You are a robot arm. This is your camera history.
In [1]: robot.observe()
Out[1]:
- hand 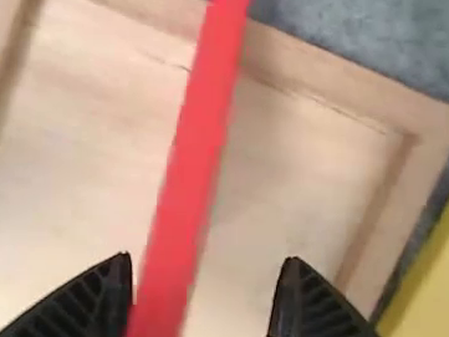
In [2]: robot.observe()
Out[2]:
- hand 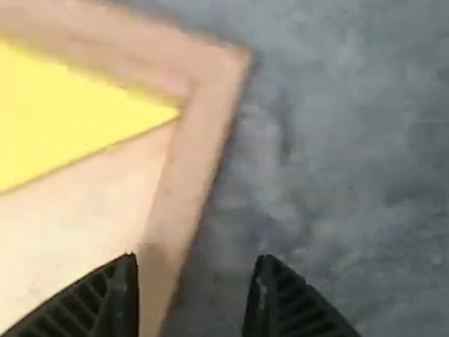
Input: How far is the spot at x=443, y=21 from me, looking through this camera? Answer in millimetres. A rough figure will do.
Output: ~150 mm
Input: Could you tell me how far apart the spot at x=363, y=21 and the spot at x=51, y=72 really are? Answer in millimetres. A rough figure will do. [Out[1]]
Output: ~82 mm
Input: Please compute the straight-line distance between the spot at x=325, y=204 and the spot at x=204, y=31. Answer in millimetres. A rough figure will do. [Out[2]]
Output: ~52 mm
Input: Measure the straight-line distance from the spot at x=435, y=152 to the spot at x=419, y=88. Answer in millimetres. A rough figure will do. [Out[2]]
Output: ~16 mm
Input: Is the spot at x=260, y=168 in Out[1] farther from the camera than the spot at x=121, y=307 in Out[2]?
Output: yes
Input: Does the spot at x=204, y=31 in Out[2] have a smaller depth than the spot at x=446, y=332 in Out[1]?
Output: yes
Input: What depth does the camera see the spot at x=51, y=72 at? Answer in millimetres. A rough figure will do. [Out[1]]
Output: ~140 mm
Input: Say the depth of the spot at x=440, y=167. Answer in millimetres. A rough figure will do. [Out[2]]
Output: ~150 mm
